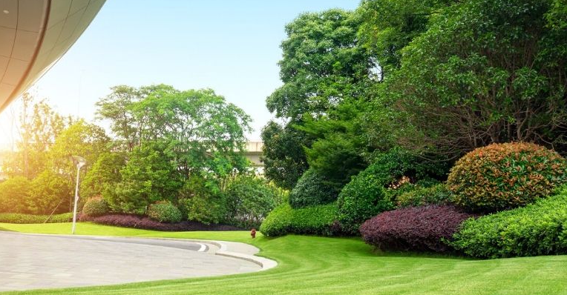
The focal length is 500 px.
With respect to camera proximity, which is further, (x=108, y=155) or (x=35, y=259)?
(x=108, y=155)

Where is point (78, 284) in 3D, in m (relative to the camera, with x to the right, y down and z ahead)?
(-3.02, 2.01, 7.25)

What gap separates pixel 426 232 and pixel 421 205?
2317mm

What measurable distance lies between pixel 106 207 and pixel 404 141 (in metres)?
30.0

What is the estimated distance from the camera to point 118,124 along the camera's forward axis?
4235 centimetres

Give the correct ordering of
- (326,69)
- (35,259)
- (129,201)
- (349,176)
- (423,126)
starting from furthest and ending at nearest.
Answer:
(129,201)
(326,69)
(349,176)
(423,126)
(35,259)

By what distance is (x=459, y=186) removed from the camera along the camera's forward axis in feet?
42.1

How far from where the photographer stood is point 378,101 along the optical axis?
55.8 ft

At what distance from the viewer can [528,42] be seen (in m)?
14.5

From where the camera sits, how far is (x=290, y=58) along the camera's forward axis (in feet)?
107

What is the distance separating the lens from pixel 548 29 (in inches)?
566

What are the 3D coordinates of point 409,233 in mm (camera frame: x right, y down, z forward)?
(3239, 2227, 12753)

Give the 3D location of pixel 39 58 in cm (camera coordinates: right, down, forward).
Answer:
(-916, -336, 1869)

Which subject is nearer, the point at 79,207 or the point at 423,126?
the point at 423,126

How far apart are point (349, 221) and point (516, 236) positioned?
682 cm

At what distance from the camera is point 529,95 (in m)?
13.4

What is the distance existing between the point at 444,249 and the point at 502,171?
2437 millimetres

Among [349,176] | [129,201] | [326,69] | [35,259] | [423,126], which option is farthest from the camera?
[129,201]

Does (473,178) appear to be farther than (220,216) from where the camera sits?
No

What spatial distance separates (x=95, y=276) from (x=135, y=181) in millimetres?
29920

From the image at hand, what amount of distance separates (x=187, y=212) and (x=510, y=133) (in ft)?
93.3

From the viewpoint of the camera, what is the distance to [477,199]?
1245 cm

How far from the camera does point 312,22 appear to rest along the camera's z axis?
1266 inches
